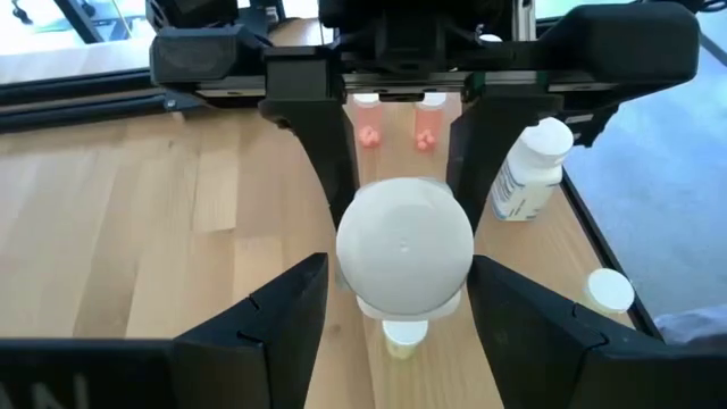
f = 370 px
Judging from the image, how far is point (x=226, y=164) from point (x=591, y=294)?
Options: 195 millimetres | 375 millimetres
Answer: 375 millimetres
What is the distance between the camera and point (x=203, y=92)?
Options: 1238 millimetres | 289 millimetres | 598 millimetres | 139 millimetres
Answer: 139 millimetres
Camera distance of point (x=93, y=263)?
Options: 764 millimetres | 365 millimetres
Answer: 365 millimetres
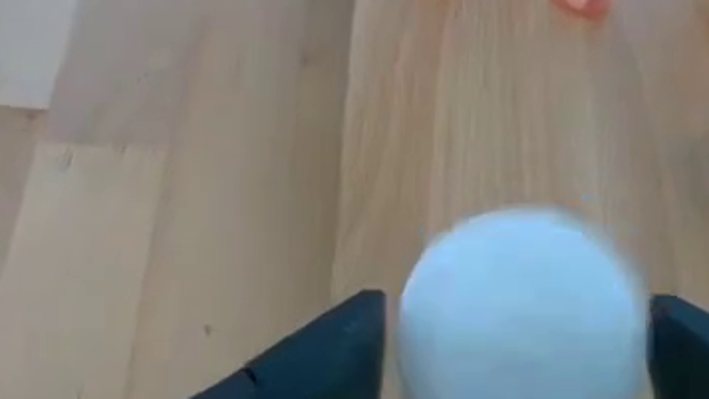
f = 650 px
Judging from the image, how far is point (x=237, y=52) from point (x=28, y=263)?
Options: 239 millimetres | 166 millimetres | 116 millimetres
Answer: 116 millimetres
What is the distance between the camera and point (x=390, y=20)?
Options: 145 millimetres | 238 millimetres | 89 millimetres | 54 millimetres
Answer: 238 millimetres
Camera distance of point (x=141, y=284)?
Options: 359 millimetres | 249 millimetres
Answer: 249 millimetres
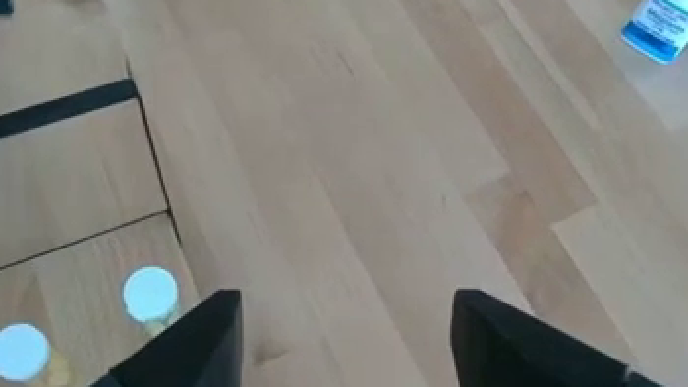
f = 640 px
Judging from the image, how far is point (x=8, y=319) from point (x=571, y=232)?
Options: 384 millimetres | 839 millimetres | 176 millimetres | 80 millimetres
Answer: 384 millimetres
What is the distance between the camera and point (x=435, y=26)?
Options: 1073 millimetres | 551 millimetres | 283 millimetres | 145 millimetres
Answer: 551 millimetres
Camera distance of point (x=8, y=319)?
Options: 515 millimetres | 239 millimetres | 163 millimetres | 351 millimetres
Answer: 351 millimetres
